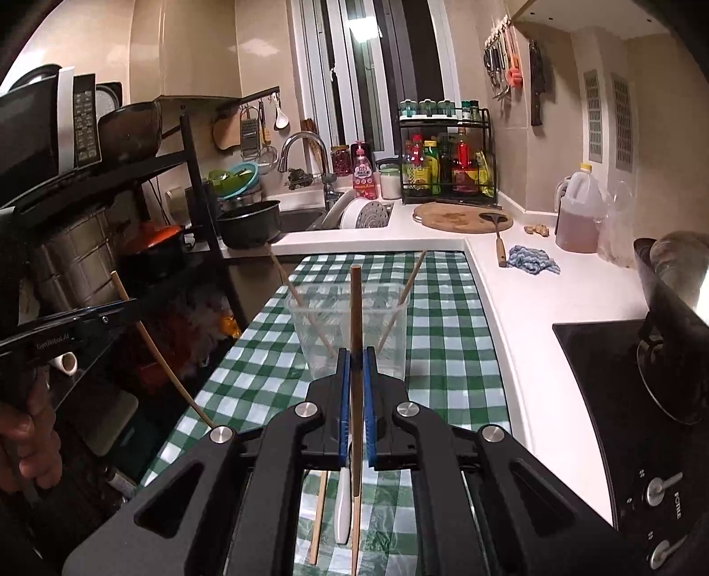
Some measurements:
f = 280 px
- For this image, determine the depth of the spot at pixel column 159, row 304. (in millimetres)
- Roughly 683 mm from the viewpoint.
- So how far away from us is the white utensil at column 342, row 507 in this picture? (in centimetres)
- Depth: 22.8 cm.
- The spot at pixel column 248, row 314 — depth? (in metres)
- Looks like 1.042 m.
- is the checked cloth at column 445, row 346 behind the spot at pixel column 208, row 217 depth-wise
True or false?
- False
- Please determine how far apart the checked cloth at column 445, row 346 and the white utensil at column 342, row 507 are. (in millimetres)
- They're about 307 mm apart.
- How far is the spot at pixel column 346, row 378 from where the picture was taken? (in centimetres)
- 10.1 cm.
